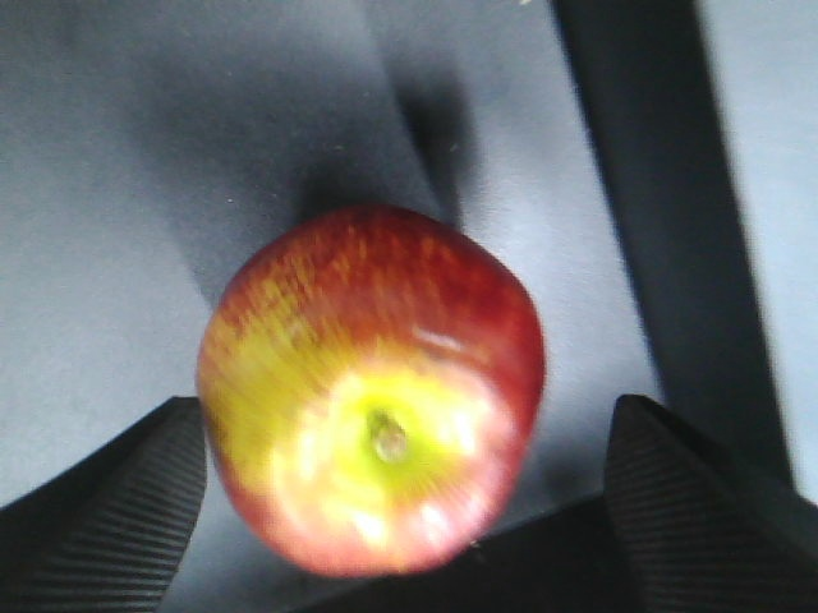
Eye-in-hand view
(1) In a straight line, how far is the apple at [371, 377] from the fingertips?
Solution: 0.019 m
